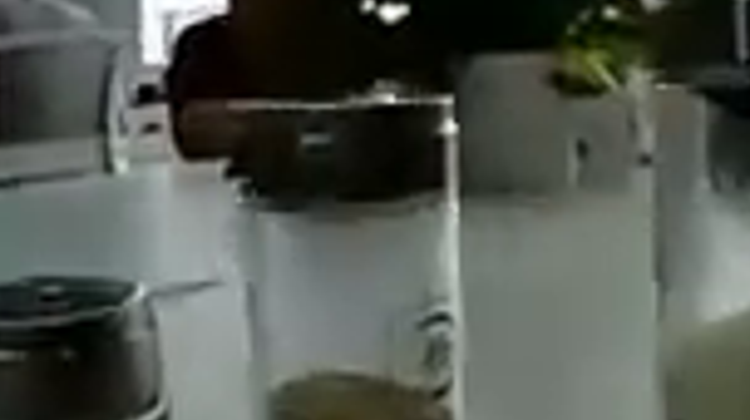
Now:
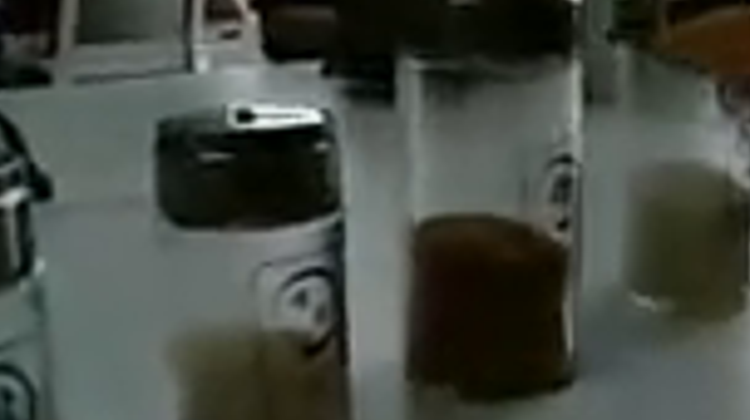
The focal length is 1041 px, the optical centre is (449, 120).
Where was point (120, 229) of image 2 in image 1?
out of view
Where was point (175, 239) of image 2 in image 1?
out of view
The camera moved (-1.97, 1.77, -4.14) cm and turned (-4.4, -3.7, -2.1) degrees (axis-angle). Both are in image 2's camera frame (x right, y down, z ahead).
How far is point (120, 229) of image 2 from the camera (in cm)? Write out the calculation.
Same point in image 1: out of view, so can't triangulate
Estimated depth ≈ 49.7 cm
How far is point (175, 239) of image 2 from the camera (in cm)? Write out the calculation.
Same point in image 1: out of view, so can't triangulate
Estimated depth ≈ 22.6 cm
